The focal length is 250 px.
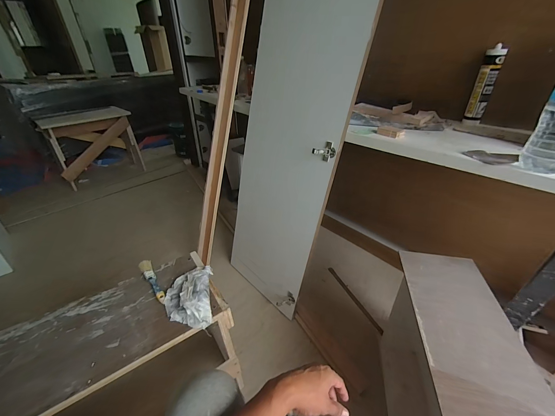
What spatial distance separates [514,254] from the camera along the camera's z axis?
843 millimetres

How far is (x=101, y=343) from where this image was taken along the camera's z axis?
53.9 centimetres

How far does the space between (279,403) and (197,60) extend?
2308 millimetres

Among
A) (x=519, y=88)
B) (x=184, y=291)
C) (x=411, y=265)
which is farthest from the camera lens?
(x=519, y=88)

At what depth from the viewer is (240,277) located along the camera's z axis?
1.246 m

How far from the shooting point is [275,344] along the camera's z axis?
993mm

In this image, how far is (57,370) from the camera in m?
0.494

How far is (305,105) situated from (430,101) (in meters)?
0.499

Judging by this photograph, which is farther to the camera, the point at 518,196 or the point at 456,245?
the point at 456,245

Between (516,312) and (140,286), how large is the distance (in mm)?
1046

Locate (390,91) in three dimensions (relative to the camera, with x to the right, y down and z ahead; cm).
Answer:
(47.4, -48.7, 104.2)

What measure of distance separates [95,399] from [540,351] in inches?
59.76

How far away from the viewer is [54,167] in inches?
83.10

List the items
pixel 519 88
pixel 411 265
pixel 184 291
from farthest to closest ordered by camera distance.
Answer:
pixel 519 88 → pixel 411 265 → pixel 184 291

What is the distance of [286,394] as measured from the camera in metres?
0.385

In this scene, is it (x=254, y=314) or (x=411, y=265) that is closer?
(x=411, y=265)

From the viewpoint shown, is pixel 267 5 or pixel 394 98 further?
pixel 394 98

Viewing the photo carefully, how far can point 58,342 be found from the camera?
54.5cm

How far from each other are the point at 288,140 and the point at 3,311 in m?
1.497

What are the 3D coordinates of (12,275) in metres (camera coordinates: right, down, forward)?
(-1.280, 0.328, 1.200)

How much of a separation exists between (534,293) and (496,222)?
29.5cm

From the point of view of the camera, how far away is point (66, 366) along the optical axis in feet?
1.650

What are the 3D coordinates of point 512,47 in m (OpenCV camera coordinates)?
(0.720, -0.492, 0.761)
